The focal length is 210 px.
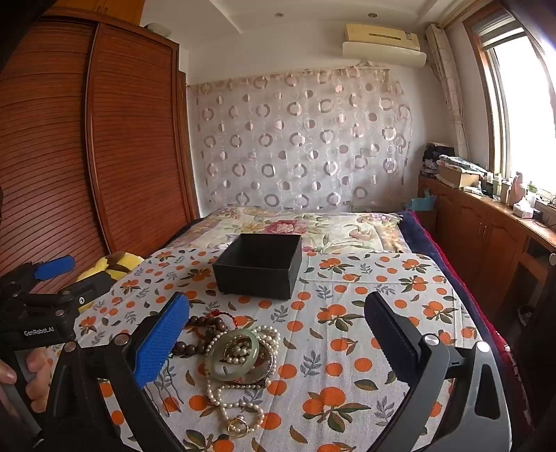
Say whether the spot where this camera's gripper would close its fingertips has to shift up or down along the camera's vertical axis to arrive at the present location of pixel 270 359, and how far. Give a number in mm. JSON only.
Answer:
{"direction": "down", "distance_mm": 108}

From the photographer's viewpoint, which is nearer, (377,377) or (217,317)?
(377,377)

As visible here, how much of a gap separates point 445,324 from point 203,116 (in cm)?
256.3

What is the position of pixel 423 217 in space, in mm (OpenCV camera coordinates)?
(1267, -145, 1542)

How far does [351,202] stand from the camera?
213.5 centimetres

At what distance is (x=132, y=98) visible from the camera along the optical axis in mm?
775

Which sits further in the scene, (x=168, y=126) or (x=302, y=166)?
(x=302, y=166)

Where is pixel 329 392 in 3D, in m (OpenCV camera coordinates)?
(0.054, 0.164, 0.174)

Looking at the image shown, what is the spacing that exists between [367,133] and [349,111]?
0.903ft

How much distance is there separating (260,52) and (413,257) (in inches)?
95.36

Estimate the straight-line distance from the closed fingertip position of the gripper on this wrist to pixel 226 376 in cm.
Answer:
14.3

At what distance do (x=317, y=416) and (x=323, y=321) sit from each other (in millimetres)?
141

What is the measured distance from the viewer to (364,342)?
229 millimetres

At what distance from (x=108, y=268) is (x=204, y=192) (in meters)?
1.976

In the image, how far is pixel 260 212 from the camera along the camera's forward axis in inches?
62.25

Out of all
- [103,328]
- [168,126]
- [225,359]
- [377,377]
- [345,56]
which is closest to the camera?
[377,377]

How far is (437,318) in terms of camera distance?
0.760ft

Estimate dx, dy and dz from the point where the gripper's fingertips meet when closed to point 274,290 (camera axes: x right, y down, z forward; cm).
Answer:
(-0.5, 5.0, 19.2)

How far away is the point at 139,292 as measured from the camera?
35.4cm

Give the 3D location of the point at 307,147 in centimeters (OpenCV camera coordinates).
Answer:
(30.0, -86.4, 200.5)

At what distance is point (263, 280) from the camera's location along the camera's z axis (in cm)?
31.7

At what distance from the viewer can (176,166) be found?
127.9 centimetres

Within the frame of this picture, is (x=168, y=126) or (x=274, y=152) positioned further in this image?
(x=274, y=152)

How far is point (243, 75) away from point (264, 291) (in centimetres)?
234.9

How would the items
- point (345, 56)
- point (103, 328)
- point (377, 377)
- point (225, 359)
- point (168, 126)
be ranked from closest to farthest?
point (377, 377)
point (225, 359)
point (103, 328)
point (168, 126)
point (345, 56)

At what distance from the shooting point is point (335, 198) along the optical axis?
2154 millimetres

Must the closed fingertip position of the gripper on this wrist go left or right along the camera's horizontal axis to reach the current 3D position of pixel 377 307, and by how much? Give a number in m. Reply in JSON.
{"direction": "right", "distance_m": 0.047}
